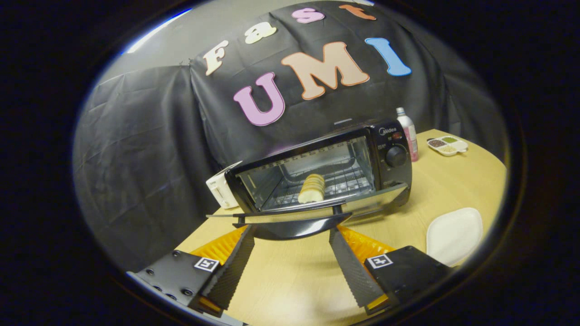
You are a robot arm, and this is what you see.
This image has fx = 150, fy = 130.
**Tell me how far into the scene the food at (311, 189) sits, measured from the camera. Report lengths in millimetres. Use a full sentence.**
The food at (311, 189) appears at a camera distance of 283mm.

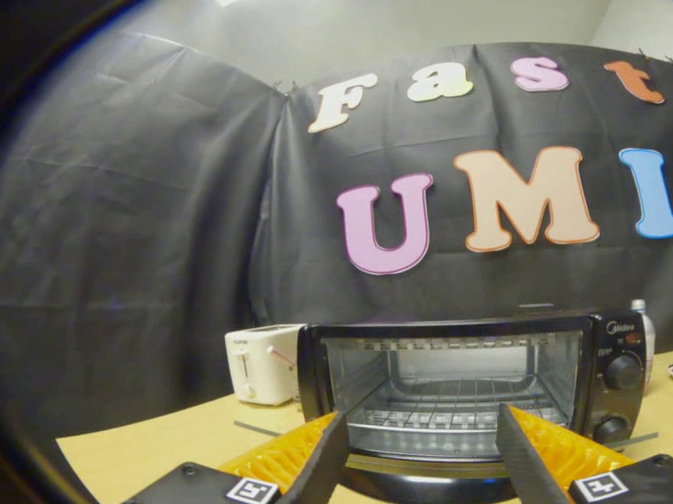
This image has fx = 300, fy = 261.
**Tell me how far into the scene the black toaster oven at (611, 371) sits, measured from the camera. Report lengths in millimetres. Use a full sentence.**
The black toaster oven at (611, 371) appears at a camera distance of 153mm.

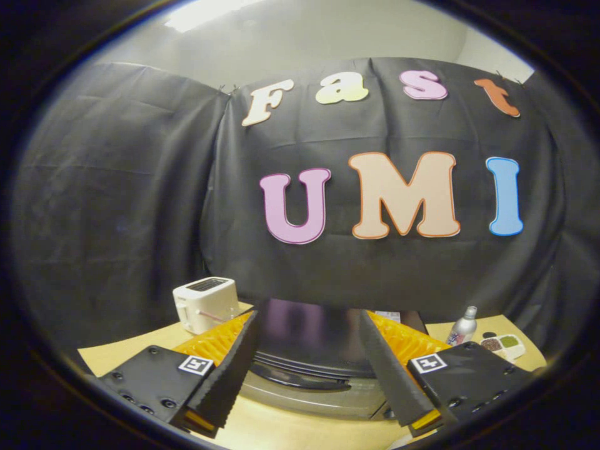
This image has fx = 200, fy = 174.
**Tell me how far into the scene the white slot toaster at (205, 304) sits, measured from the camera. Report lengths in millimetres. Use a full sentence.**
The white slot toaster at (205, 304) appears at a camera distance of 518mm.

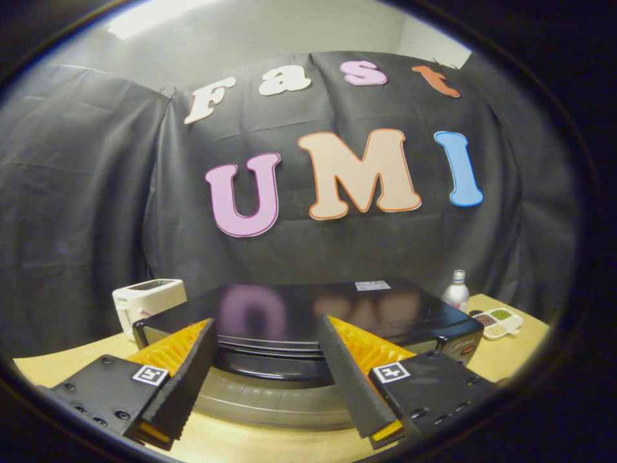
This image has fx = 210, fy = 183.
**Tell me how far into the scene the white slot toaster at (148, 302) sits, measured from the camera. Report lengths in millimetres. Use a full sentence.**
The white slot toaster at (148, 302) appears at a camera distance of 366mm.

